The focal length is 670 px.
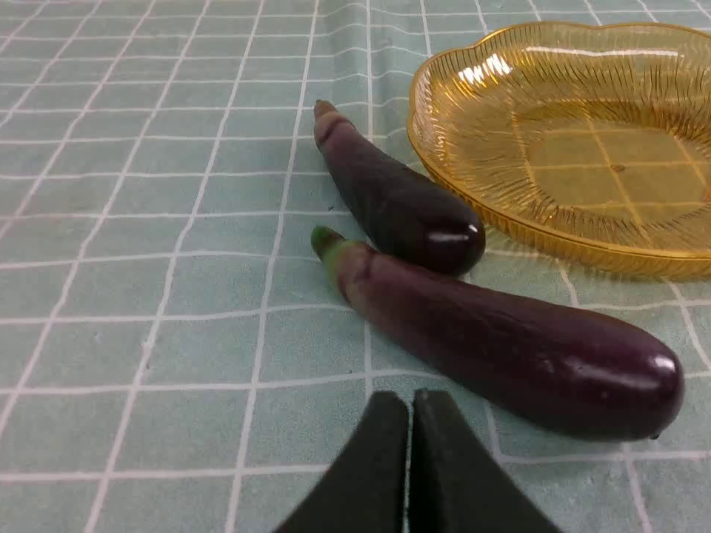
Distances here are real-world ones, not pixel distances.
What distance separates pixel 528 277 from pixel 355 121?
0.176 meters

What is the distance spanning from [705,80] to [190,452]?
1.228 ft

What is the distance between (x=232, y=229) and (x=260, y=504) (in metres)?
0.157

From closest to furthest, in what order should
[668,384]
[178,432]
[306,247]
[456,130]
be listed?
[668,384] → [178,432] → [306,247] → [456,130]

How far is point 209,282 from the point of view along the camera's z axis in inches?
12.62

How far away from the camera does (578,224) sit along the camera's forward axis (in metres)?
0.341

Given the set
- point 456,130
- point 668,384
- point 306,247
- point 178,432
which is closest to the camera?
point 668,384

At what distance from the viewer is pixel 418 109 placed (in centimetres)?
37.3

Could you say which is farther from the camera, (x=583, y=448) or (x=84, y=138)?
(x=84, y=138)

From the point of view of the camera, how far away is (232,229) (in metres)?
0.351

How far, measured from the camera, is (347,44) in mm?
518

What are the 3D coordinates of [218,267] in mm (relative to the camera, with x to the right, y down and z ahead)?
(-66, 1, 329)

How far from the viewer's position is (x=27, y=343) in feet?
0.974

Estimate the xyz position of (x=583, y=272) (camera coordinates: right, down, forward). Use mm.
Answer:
(108, 3, 312)

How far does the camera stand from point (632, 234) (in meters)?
0.335

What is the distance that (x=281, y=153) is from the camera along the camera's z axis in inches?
16.02

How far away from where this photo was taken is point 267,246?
1.112 feet

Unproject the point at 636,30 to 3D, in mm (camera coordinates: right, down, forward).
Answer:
(180, -151, 422)

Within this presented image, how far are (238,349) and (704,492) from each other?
0.614 ft

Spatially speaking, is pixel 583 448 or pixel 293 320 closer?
pixel 583 448

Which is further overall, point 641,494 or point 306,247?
point 306,247

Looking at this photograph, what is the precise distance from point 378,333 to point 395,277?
3.3 cm

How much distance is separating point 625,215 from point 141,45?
0.387m
